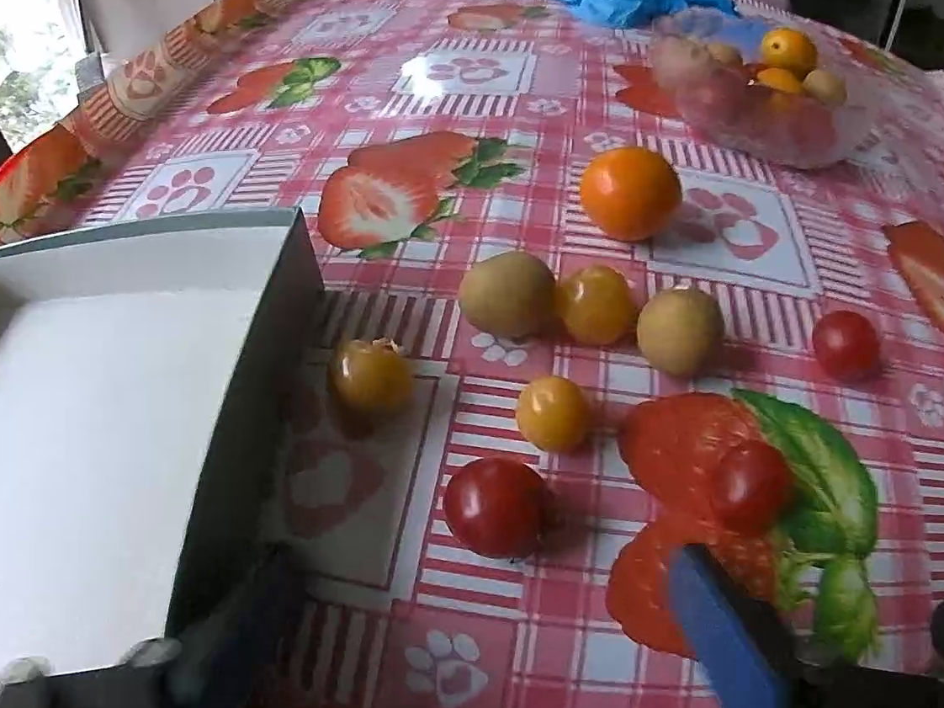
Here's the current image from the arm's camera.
Prompt: Which object is larger in real-world size, the red tomato @ (491, 499) or the tangerine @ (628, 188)?
Response: tangerine

Prompt: Where the red tomato @ (491, 499) currently is, that's where the tangerine @ (628, 188) should go; what's the move in the camera's left/right, up/down and forward/back directions? Answer in centimeters. Roughly is fine. Positive means right and down and forward.
Response: -4, 9, -4

